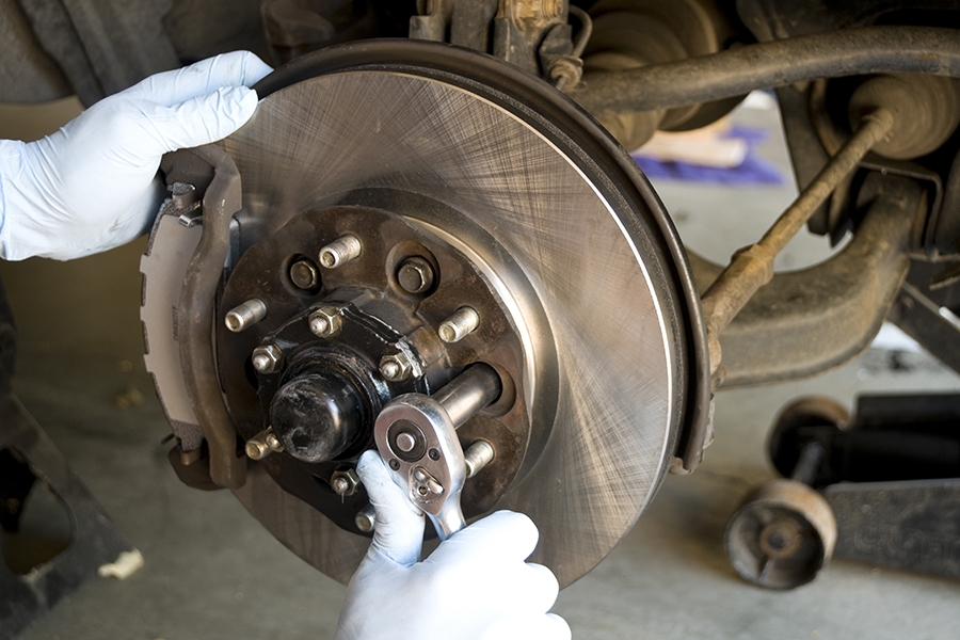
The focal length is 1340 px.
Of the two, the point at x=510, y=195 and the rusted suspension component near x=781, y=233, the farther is the rusted suspension component near x=781, y=233.
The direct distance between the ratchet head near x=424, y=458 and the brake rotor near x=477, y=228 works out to 5 inches.
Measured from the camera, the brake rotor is 30 inches away.
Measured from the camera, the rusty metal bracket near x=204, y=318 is 32 inches away.
